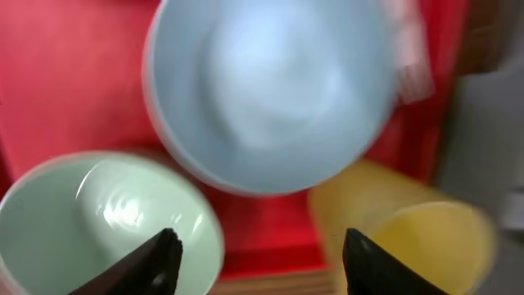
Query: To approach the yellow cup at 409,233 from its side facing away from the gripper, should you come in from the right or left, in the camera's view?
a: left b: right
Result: b
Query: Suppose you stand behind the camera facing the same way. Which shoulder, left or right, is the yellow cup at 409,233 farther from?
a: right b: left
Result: b
